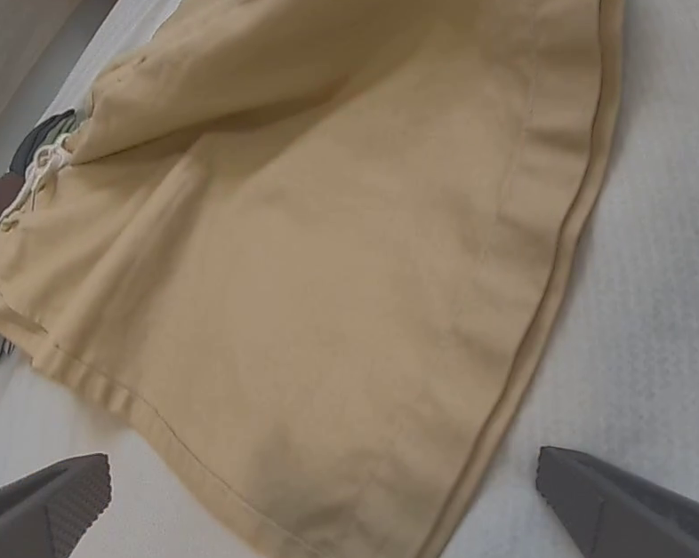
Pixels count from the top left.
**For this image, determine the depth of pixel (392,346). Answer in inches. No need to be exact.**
5 in

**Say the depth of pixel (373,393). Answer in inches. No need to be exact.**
5 in

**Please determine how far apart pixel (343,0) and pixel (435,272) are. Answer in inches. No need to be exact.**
4 in

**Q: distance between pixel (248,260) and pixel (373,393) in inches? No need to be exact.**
3 in

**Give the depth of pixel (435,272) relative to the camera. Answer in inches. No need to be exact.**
5 in

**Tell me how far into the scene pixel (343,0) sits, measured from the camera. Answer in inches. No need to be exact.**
6 in

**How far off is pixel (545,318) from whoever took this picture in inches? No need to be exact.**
4 in

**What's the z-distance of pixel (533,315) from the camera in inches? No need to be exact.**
4 in

